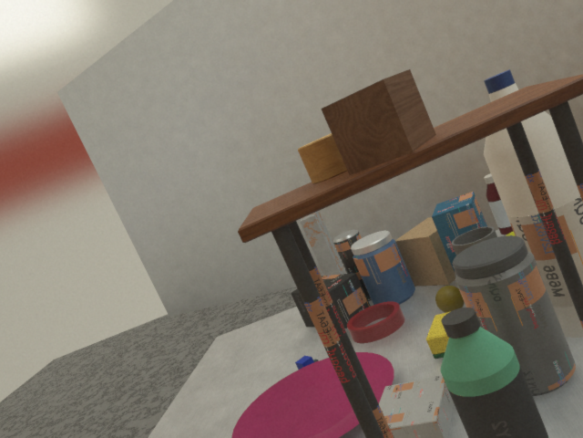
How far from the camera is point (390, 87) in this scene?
0.27 meters

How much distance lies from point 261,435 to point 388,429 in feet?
1.26

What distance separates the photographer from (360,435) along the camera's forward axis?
2.066 ft

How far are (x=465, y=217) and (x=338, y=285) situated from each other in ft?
0.83

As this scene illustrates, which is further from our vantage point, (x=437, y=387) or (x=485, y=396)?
(x=437, y=387)

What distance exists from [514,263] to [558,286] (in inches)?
4.85

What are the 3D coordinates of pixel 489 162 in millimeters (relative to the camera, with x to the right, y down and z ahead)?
(227, -64, 624)

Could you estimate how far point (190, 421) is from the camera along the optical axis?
0.88 m

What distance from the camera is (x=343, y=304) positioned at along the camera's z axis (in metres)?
0.97

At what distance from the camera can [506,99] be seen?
0.33 m

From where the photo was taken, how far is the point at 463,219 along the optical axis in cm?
84.5

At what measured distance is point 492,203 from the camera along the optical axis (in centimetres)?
106.5

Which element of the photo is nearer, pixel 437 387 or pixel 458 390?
pixel 458 390

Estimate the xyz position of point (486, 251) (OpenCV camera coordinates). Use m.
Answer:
(0.203, 0.034, 0.566)

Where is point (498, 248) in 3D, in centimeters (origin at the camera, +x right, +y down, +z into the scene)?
(21.3, 3.0, 55.8)

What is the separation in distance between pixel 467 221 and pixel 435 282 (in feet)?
0.55

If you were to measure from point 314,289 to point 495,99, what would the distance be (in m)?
0.42

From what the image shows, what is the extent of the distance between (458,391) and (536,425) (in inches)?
2.79

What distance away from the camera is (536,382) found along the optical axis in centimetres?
54.8

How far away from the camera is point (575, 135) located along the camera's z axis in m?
0.27
